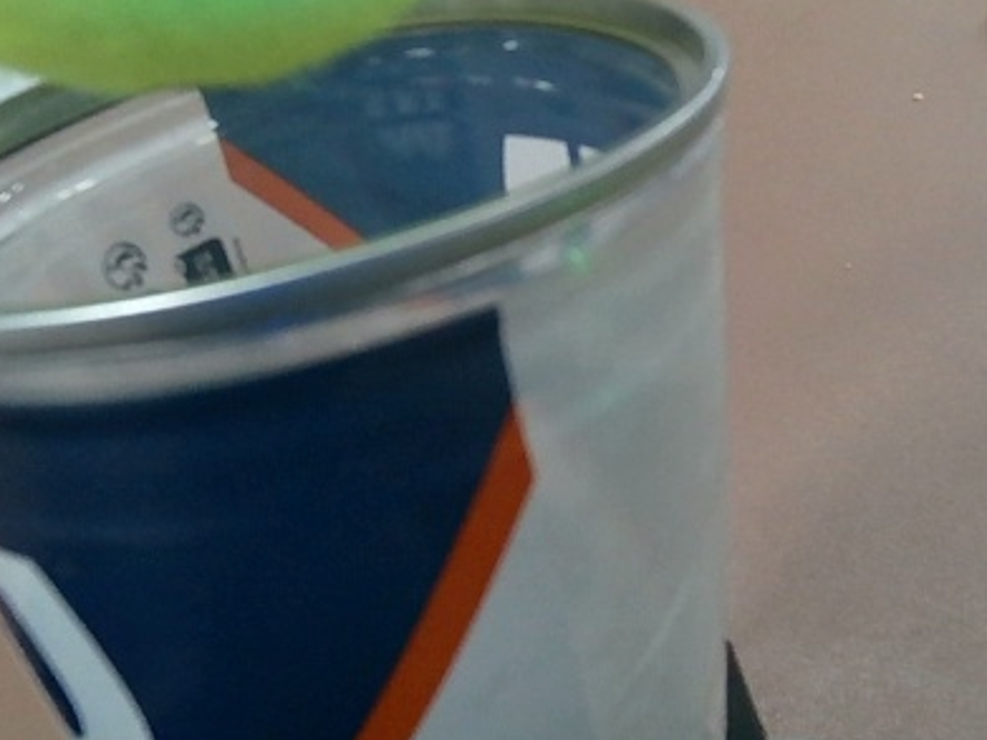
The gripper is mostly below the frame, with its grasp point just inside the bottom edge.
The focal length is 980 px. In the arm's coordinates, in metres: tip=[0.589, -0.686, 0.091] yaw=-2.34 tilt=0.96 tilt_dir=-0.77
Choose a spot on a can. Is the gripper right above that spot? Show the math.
Can: pixel (301, 392)
Spot straight below the gripper: (496, 721)
Gap right in the image ≈ -0.004 m
Gap up in the image ≈ -0.039 m, ignoring height (the point only appears above the landing spot because of the viewpoint)
Image right, in the arm's axes = (cos(yaw), sin(yaw)) = (cos(-2.34), sin(-2.34)) = (-0.696, -0.718)
Image up, in the arm's axes = (-sin(yaw), cos(yaw)) = (0.718, -0.696)
Move = gap right * image right + gap up * image up = -0.004 * (-0.696, -0.718) + (-0.039) * (0.718, -0.696) = (-0.025, 0.030) m
New position = tip + move = (0.589, -0.686) + (-0.025, 0.030) = (0.564, -0.656) m
Distance to move = sqrt((-0.025)^2 + 0.030^2) = 0.039 m
Lined up (within 0.02 m)? 0.039 >= 0.02, so no
